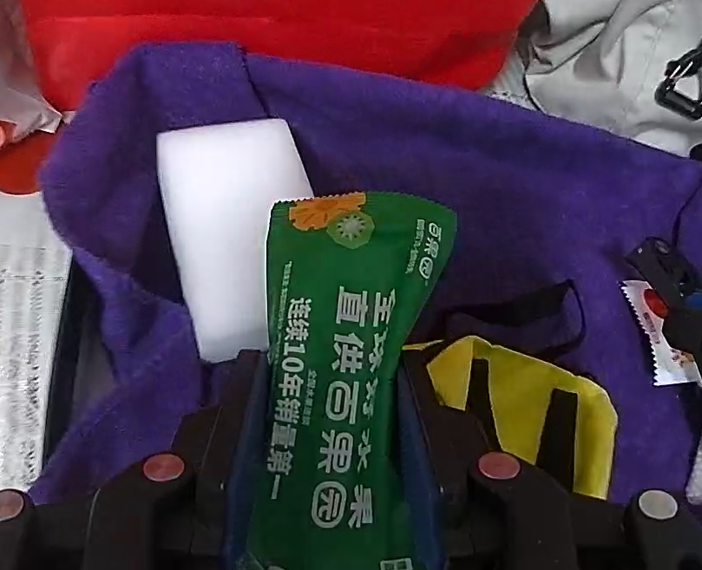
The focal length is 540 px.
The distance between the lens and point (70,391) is 13.7cm.
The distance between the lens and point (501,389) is 17.4cm.
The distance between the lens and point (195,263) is 16.3cm.
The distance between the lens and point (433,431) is 9.4cm.
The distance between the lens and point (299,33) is 20.2cm.
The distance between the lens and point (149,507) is 7.1cm.
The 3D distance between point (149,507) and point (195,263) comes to 10.2cm.
